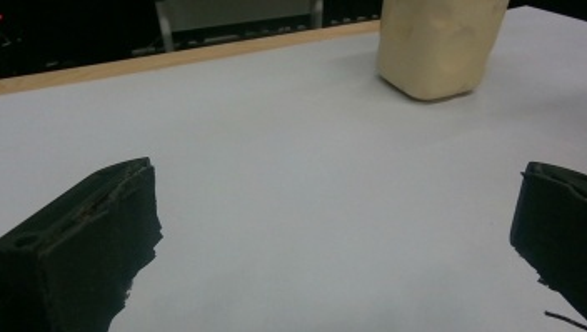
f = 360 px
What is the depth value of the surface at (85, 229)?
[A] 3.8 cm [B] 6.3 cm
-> B
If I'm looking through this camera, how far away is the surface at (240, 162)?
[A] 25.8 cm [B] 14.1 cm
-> A
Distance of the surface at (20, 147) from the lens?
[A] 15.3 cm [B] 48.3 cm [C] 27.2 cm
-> C
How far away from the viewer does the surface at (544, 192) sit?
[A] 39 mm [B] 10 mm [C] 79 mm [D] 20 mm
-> C
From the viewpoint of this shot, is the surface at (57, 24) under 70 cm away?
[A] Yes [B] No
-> B
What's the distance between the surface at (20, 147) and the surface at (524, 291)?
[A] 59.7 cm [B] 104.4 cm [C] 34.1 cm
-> C
